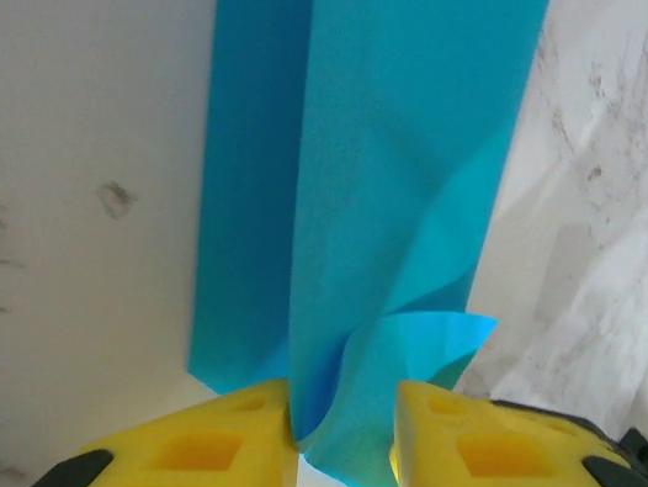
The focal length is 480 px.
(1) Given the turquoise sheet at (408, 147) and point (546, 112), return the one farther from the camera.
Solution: Point (546, 112)
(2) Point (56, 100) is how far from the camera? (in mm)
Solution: 62 mm
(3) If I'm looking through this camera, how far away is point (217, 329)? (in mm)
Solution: 89 mm
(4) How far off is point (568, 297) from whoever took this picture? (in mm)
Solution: 235 mm
